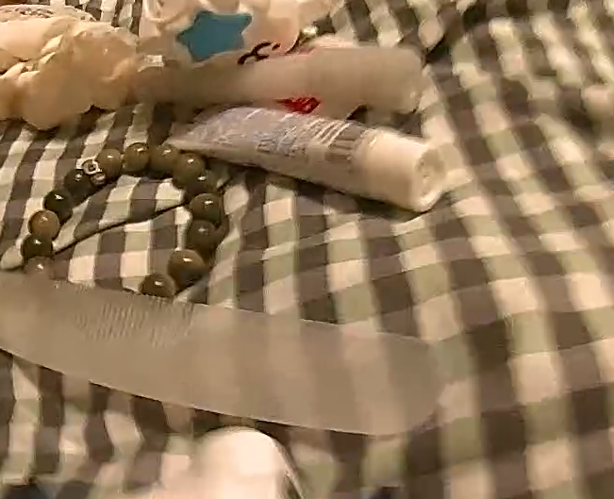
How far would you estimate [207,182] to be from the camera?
20.2 centimetres

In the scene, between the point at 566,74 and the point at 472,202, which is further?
the point at 566,74

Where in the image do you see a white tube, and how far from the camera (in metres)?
[323, 147], 0.174 metres

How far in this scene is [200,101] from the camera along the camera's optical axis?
232 mm

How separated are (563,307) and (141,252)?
136 mm

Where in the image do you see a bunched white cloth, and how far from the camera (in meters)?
[41,72], 0.224 meters

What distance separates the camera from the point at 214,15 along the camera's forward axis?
0.194 meters

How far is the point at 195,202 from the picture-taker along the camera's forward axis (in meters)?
0.197

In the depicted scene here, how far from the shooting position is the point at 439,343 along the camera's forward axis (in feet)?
0.405

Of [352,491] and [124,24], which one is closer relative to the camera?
[352,491]

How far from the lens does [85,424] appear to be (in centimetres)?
15.6

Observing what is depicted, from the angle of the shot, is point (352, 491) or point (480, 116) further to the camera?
point (480, 116)

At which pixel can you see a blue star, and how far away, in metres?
(213,35), 0.201 metres

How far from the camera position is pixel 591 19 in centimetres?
20.8

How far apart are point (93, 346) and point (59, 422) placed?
0.029m

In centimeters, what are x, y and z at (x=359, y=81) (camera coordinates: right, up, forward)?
(2.0, 5.9, 19.8)

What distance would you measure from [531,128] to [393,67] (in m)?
0.050

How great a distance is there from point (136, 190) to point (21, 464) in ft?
0.351

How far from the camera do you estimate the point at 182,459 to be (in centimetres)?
13.4

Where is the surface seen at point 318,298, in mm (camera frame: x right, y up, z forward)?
(3, -12, 143)

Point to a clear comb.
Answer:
[201, 359]
